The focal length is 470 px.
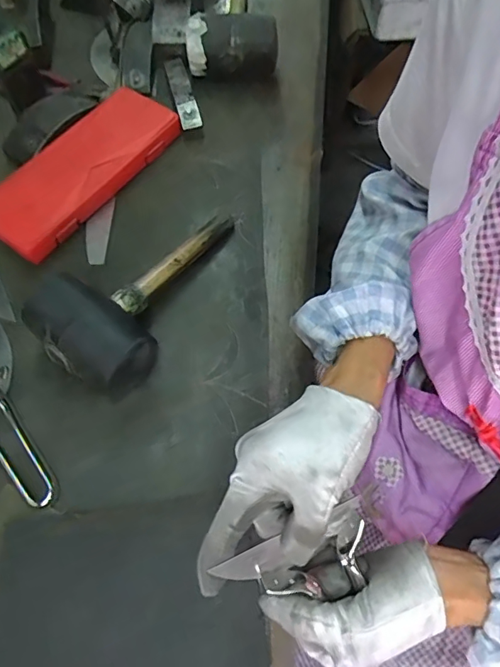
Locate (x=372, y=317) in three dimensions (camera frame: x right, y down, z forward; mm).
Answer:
(84, -11, 324)

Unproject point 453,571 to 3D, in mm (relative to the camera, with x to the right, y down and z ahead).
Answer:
(128, 150, 297)

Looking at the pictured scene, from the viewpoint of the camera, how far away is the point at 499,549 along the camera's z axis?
305 mm

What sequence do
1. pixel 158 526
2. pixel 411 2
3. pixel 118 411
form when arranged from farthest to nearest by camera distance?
pixel 411 2, pixel 118 411, pixel 158 526

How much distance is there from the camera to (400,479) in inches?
15.11

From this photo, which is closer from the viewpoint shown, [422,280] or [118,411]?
[422,280]

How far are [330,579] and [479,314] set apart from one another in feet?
0.613

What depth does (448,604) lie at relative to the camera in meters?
0.285

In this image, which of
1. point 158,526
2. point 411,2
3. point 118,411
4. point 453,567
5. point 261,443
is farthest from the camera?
point 411,2

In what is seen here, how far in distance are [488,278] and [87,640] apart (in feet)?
1.230

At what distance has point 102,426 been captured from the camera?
446 millimetres

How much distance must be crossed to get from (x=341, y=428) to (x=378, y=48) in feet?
5.818

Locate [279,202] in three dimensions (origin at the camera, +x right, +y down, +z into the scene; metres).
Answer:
(0.035, -0.157, 0.566)

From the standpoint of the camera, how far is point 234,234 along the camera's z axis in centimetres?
53.9

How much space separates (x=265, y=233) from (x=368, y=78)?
143.8 centimetres

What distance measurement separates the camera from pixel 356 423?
27.6cm

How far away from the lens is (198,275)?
519mm

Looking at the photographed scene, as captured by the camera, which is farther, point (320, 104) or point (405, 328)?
point (320, 104)

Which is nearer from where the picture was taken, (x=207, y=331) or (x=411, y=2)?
(x=207, y=331)

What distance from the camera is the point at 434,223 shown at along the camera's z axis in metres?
0.285

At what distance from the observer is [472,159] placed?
0.245 metres

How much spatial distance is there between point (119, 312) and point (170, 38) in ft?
1.455

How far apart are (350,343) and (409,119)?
0.526 ft
